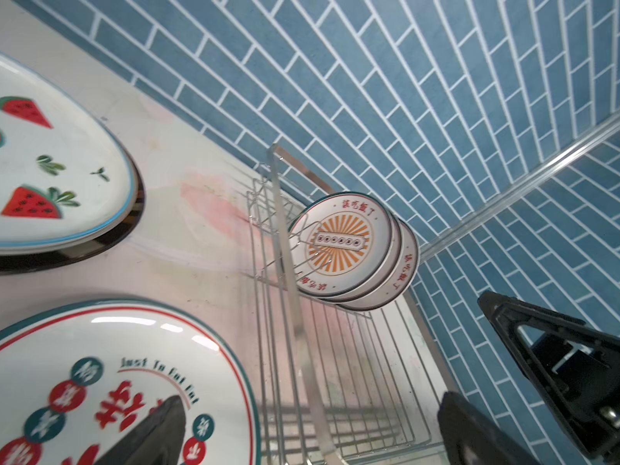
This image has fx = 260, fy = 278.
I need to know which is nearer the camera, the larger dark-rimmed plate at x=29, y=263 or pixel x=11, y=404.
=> Pixel x=11, y=404
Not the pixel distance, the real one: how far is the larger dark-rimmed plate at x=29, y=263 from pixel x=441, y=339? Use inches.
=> 35.0 in
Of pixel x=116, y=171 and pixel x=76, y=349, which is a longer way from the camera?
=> Pixel x=116, y=171
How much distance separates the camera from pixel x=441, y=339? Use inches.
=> 30.4 in
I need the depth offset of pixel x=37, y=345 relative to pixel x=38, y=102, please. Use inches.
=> -3.7 in
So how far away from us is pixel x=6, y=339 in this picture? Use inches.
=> 6.2 in
